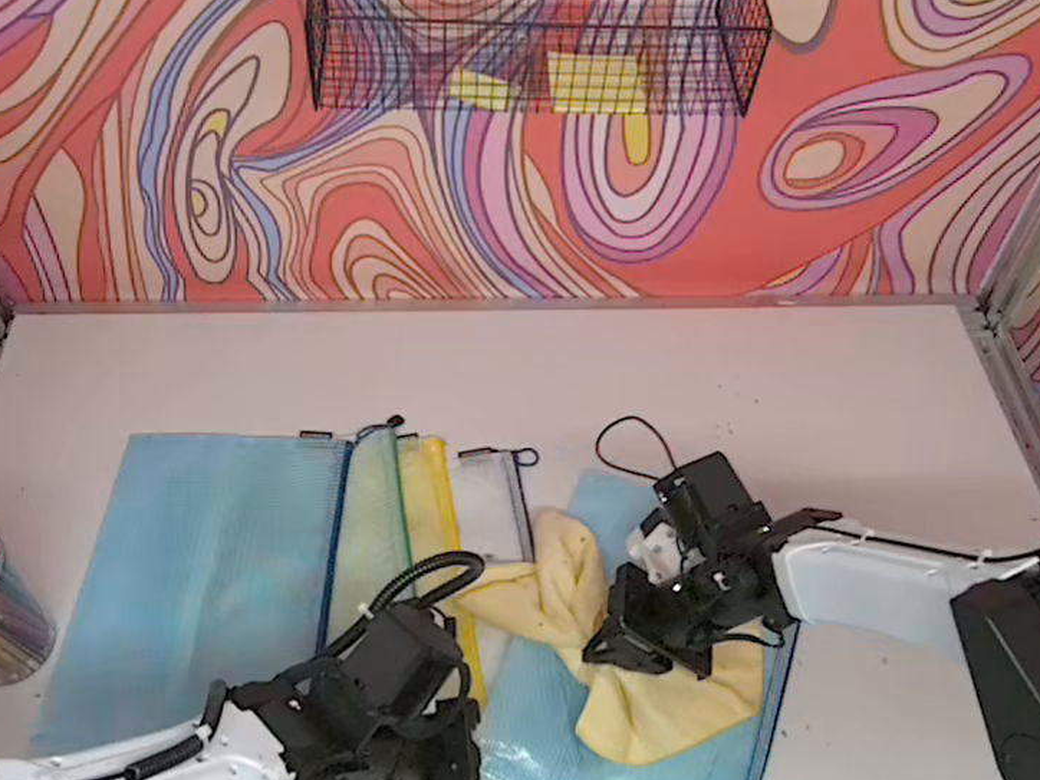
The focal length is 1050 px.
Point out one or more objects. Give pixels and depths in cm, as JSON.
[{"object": "blue document bag", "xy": [204, 568], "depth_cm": 101.3}, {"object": "yellow sponge in basket", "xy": [602, 73], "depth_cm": 93.0}, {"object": "green zip document bag", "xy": [372, 546], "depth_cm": 101.2}, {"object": "yellow document bag", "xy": [428, 497], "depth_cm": 105.2}]
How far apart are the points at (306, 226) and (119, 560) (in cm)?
42.2
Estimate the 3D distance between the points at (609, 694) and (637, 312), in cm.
52.8
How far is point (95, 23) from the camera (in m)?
1.001
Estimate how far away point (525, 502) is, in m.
1.054
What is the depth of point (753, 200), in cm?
116.9
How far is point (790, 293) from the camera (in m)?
1.265
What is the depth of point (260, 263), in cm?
122.3
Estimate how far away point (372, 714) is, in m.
0.665
